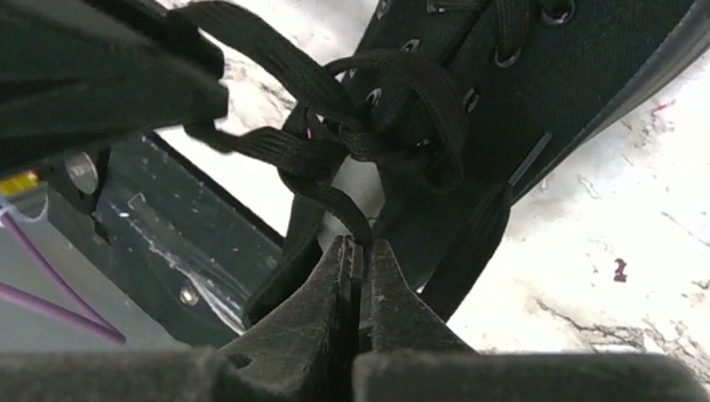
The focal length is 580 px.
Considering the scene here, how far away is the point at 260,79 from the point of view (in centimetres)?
26.1

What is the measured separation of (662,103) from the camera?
0.173 m

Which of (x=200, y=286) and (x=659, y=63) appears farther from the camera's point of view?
(x=200, y=286)

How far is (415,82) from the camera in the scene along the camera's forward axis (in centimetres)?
13.7

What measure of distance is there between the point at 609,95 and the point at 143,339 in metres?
0.354

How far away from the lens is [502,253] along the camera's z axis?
8.87 inches

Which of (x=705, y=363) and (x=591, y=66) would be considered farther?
(x=705, y=363)

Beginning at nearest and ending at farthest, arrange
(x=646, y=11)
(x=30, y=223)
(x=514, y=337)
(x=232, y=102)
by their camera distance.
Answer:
(x=646, y=11) < (x=514, y=337) < (x=232, y=102) < (x=30, y=223)

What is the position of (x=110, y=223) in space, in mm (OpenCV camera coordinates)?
(-153, 14, 372)

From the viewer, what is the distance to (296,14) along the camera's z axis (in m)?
0.237

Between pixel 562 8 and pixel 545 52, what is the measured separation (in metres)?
0.012

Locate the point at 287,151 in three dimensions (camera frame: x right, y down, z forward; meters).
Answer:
(-0.018, -0.014, 0.158)

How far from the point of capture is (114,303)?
0.411 m

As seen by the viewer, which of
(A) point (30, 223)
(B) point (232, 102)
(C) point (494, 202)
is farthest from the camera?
(A) point (30, 223)

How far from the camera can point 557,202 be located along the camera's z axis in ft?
0.672

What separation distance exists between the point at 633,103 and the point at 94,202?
1.058 feet

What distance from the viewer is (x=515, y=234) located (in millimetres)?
219

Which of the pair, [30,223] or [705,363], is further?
[30,223]

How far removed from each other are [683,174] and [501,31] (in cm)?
8.6

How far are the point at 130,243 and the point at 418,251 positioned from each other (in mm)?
244

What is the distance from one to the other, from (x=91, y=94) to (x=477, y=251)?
11.3 centimetres

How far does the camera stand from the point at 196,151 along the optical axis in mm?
304

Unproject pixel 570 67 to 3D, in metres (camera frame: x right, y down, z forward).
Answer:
(0.057, -0.035, 0.148)
